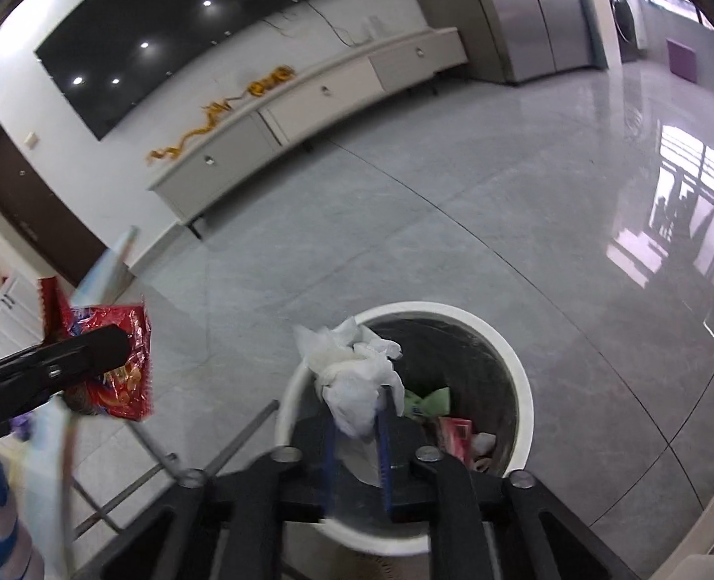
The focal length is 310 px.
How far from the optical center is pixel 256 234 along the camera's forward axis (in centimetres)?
117.3

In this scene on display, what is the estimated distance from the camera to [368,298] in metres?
0.717

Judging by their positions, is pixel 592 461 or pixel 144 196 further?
pixel 144 196

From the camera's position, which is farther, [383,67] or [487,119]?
[383,67]

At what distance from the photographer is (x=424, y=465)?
6.8 centimetres

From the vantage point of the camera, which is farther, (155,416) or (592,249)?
(155,416)

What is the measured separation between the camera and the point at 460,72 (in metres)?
1.465

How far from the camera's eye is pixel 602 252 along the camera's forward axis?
0.520m

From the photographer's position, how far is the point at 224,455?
23.42 inches

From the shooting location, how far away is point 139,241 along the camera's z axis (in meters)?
1.583

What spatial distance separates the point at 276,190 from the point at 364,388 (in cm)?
140.5

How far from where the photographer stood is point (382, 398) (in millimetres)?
109

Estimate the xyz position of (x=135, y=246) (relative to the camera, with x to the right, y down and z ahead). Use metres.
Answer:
(-1.417, -0.311, 1.590)

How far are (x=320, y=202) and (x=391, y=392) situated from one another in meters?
1.075

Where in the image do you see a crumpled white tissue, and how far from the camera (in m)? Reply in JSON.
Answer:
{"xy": [355, 370], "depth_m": 0.119}

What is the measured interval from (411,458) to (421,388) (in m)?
0.359

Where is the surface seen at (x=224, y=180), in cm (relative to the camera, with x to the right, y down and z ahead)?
(-64.1, -54.7, 134.5)

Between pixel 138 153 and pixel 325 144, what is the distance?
3.476 ft
